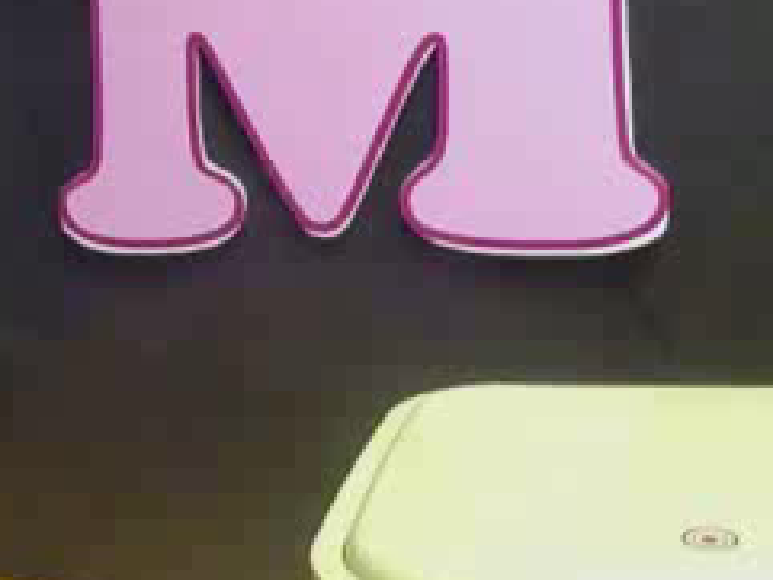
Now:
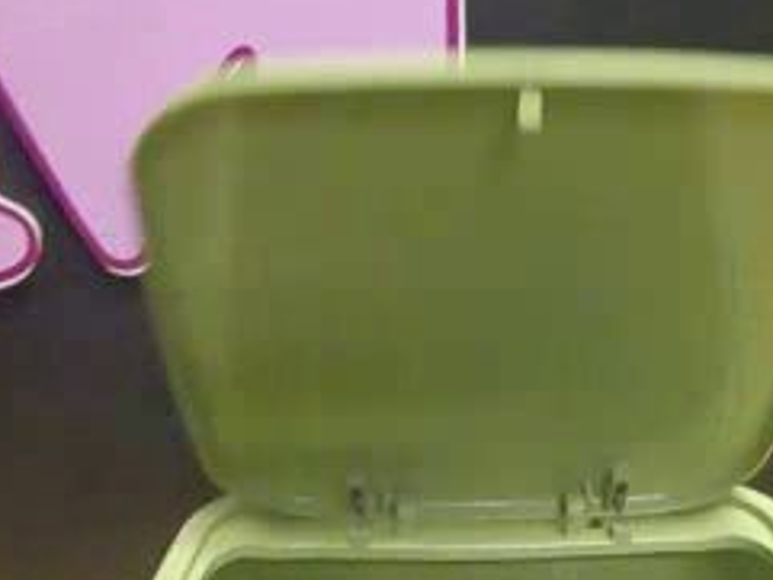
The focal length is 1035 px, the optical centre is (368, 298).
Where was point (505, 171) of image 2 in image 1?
moved
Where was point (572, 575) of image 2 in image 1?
moved
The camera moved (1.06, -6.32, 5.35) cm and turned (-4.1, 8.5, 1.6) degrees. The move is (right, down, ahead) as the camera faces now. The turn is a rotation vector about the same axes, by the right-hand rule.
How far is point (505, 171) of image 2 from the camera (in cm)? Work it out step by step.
Same point in image 1: it moved, so can't triangulate
Depth by eye ~ 22.4 cm
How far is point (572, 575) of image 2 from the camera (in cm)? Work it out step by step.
Same point in image 1: it moved, so can't triangulate
Depth by eye ~ 32.3 cm
